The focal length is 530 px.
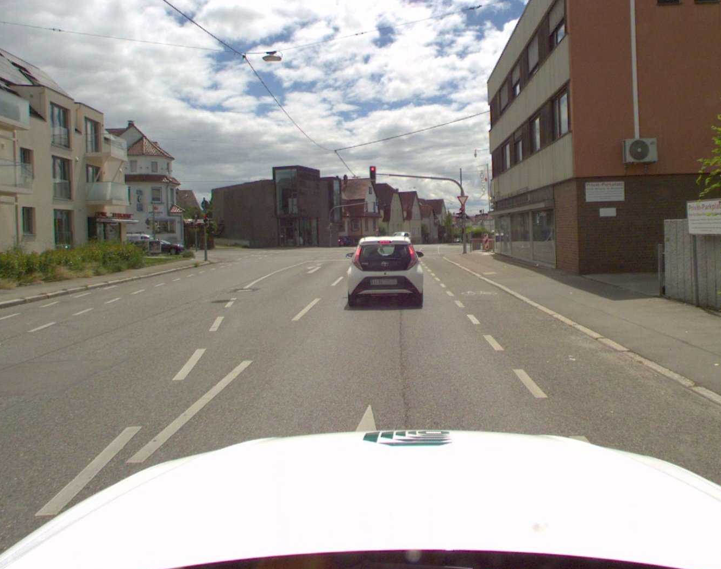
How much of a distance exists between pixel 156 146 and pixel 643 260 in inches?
2198

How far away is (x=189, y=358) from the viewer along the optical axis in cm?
695

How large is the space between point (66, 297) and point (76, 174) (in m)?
17.7

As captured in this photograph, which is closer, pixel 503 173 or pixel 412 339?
pixel 412 339

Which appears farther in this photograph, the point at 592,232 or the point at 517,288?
the point at 592,232

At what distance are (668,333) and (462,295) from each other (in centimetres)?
589

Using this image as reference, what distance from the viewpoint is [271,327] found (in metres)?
9.09

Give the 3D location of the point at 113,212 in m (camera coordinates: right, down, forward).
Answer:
(-15.84, -4.78, 35.27)

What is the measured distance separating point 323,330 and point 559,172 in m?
11.6

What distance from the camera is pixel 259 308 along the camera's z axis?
1132cm

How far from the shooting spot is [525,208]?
850 inches

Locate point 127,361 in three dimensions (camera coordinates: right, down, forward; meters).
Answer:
(-2.86, 0.91, 6.96)

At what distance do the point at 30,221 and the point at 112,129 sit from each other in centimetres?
3785

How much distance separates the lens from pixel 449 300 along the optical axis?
11.8m

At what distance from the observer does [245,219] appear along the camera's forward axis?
68.6 metres

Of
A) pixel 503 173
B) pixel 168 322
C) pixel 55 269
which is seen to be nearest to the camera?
pixel 168 322

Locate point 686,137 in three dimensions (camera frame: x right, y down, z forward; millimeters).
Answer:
(9945, -4416, 14954)

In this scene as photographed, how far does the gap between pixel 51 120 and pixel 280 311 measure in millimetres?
24478

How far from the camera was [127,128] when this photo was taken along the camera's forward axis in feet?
190

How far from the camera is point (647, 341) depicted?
6.86 m

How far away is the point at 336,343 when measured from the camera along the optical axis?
24.6 feet

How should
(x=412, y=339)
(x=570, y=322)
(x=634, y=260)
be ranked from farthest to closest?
(x=634, y=260)
(x=570, y=322)
(x=412, y=339)

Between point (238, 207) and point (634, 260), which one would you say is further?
point (238, 207)
